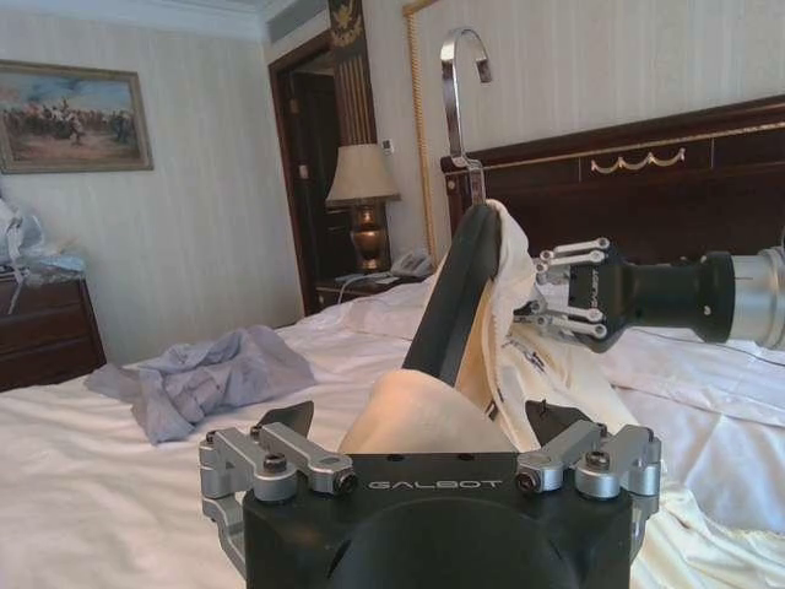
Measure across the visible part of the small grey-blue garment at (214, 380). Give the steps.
Actual span ~ 42.3 cm
Endpoints: (131, 405), (302, 356)
Apparent span = sqrt((302 - 131)**2 + (405 - 356)**2) = 178 px
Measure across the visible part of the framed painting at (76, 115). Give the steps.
Actual span ~ 60.9 cm
Endpoints: (76, 68), (76, 171)
Apparent span = 171 - 68 = 103 px
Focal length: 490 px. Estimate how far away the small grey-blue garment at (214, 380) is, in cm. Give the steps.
Distance from the camera = focal length * actual span / apparent span = 490 * 42.3 / 178 = 116.4 cm
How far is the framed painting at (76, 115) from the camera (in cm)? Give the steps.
Distance from the camera = focal length * actual span / apparent span = 490 * 60.9 / 103 = 289.7 cm
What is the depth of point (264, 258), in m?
3.800
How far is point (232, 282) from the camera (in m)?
3.653
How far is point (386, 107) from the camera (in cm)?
283.0
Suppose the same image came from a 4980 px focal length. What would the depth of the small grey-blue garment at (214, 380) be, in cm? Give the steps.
Distance from the camera = focal length * actual span / apparent span = 4980 * 42.3 / 178 = 1183.4 cm
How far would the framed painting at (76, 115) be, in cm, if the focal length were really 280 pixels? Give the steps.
Distance from the camera = focal length * actual span / apparent span = 280 * 60.9 / 103 = 165.6 cm
